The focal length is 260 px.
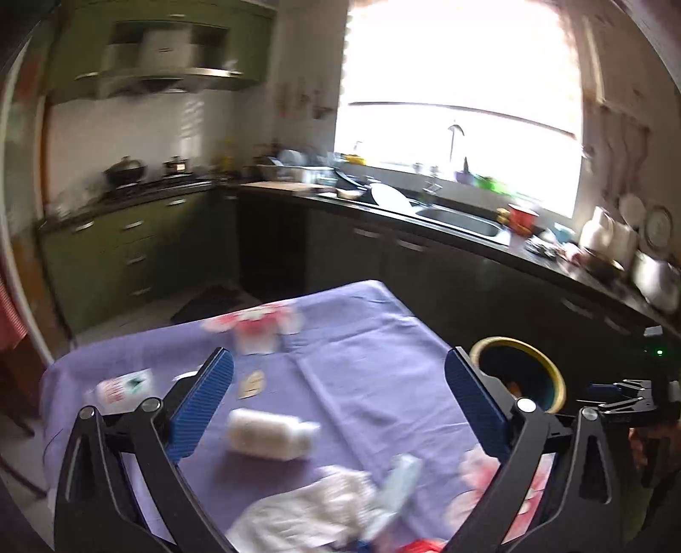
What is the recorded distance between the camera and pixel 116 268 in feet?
3.854

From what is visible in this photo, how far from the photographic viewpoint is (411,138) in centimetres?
135.3

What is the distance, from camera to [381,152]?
1.497m

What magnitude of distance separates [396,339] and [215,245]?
5.518 ft

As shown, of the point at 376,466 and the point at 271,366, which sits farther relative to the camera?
the point at 271,366

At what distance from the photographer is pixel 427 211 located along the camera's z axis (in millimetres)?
1135

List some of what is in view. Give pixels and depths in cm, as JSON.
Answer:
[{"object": "pale tube", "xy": [400, 485], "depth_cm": 18.3}, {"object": "purple tablecloth", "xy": [361, 340], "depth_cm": 41.1}, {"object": "paper scrap", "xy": [252, 383], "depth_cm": 31.3}, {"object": "white-and-red wrapper", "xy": [125, 392], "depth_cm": 18.7}, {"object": "sink", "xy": [464, 221], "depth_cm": 107.6}, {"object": "white plastic bottle", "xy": [272, 434], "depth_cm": 20.8}]

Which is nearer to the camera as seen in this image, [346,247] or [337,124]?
[346,247]

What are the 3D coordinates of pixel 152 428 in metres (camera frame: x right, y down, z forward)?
(-0.053, 0.043, 0.051)

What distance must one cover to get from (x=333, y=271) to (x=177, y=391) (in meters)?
1.082

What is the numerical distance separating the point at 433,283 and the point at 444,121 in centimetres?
99.9

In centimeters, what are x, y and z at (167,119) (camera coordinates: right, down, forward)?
(-134.6, -125.6, 144.1)

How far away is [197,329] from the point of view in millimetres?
358

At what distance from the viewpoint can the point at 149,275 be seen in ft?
4.527

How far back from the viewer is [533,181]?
99.7 centimetres

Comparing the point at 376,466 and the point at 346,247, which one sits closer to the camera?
the point at 376,466

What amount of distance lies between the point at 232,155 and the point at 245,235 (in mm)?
1060

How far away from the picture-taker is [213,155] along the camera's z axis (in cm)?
190.7
